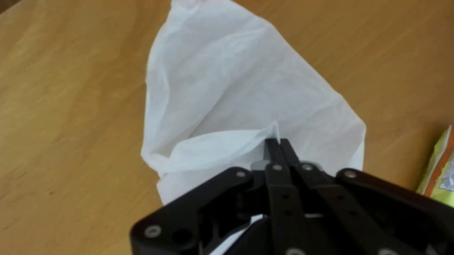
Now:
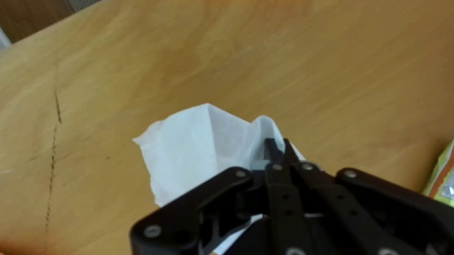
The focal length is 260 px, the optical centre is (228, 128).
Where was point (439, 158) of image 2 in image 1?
[435, 146]
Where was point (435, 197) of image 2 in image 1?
[433, 190]
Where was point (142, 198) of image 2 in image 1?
[100, 232]
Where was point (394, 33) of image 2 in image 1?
[372, 11]
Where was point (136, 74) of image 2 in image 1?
[66, 95]
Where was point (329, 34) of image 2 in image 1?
[294, 21]
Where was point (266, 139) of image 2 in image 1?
on the gripper
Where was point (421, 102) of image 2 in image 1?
[410, 87]
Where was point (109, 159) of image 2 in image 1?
[54, 194]
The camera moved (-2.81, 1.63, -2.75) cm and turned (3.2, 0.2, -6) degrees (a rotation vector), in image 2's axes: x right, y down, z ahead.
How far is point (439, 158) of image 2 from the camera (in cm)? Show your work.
Match in image 1: (435, 146)
Lens distortion: small
Corrected for the turn = (435, 146) rotated by (-3.2, -0.2, 6) degrees = (431, 182)
Parallax in y = 182 − 158 = 24 px
Pixels from centre = 182 − 128 = 54 px
Depth = (focal length × move down − pixels from centre × move ahead) ÷ parallax = (260 × 1.63 − 54 × (-2.75)) ÷ 24 = (423.8 − (-148.5)) ÷ 24 = 572.3 ÷ 24 = 23.8 cm
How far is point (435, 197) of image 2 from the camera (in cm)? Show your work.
Match in image 1: (433, 190)
Lens distortion: small
Corrected for the turn = (433, 190) rotated by (-3.2, -0.2, 6) degrees = (427, 227)
Parallax in y = 227 − 197 = 30 px
Pixels from centre = 227 − 128 = 99 px
Depth = (focal length × move down − pixels from centre × move ahead) ÷ parallax = (260 × 1.63 − 99 × (-2.75)) ÷ 30 = (423.8 − (-272.25)) ÷ 30 = 696.05 ÷ 30 = 23.2 cm
